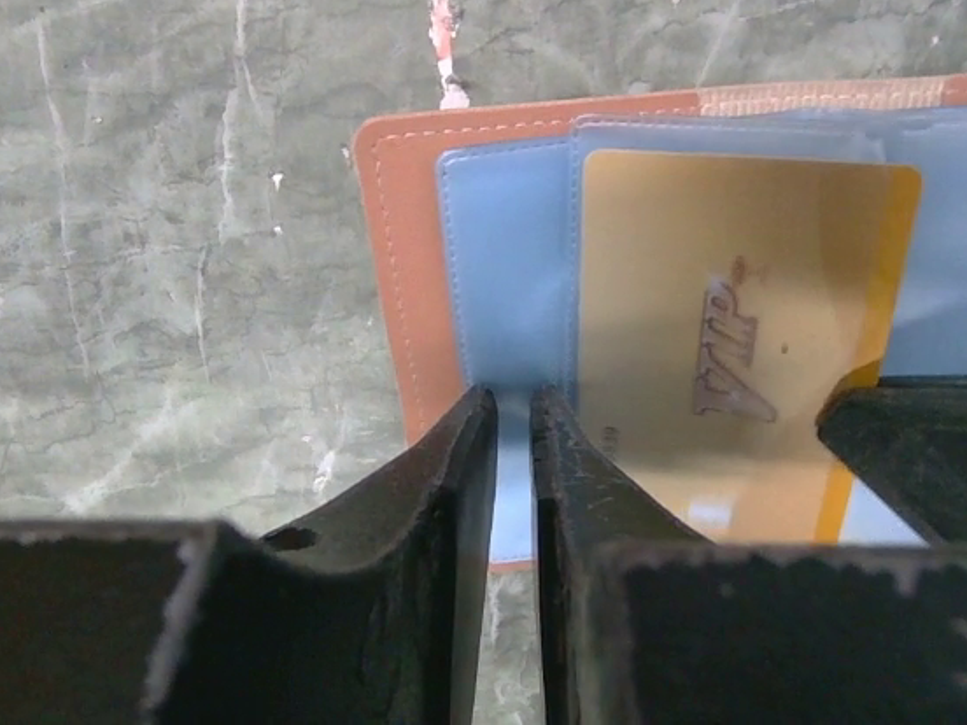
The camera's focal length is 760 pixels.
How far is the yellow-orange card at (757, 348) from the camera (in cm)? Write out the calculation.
Real size ≈ 5.5 cm
Edge pixels: (580, 340), (881, 355)
Apparent size = √((881 − 580)² + (355 − 340)²) = 301 px
Depth = focal length × real size ÷ apparent size = 760 × 5.5 ÷ 301 = 13.9 cm
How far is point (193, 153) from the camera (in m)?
0.133
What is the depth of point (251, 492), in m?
0.163
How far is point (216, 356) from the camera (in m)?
0.149
